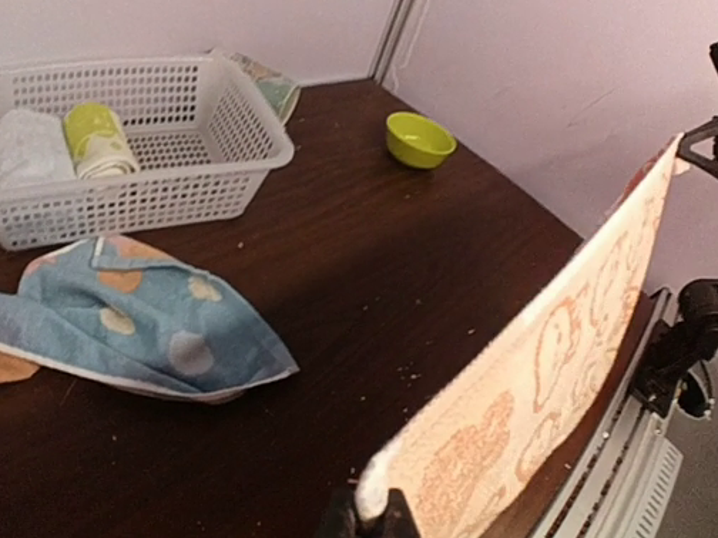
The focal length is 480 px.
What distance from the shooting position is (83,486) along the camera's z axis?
0.292 m

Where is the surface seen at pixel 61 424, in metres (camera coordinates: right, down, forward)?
(-0.235, 0.124, 0.317)

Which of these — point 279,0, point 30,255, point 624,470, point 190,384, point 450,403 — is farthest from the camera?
point 279,0

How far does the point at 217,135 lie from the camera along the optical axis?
59.9 cm

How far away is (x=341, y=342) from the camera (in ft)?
1.524

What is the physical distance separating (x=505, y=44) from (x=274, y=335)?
68.9cm

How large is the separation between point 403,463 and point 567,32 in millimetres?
831

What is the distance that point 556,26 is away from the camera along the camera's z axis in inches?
28.11

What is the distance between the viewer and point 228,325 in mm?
430

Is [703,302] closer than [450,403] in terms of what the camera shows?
No

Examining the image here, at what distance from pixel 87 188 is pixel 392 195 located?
413 mm

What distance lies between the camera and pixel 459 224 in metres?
0.667

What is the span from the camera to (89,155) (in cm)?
44.8

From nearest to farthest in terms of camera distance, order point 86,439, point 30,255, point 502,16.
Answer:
point 86,439 < point 30,255 < point 502,16

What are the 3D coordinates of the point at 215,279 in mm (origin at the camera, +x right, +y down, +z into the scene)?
(-137, 10, 444)

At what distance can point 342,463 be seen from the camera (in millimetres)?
377

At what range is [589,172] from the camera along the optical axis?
0.775m

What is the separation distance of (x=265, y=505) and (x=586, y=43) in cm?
80.9

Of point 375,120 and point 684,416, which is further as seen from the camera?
point 375,120

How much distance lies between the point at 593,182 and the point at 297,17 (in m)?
0.594

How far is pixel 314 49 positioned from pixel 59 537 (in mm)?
828

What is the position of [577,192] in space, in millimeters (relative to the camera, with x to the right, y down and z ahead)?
(398, -138, 804)
